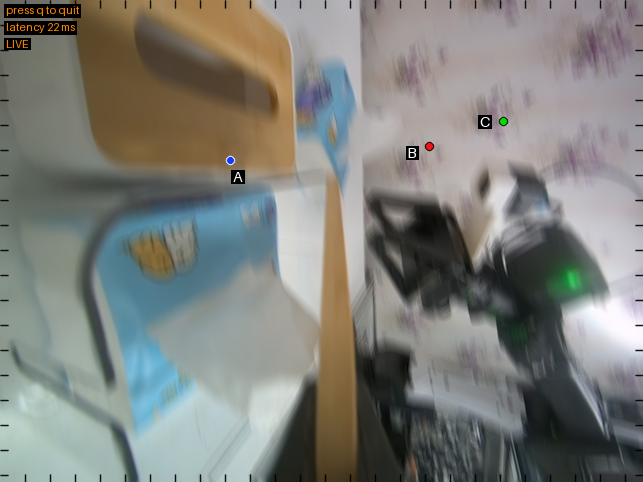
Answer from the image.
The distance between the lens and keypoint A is 0.191 m.
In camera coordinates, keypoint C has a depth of 0.627 m.
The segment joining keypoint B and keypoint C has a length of 0.175 m.
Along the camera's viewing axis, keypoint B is 0.705 m out.
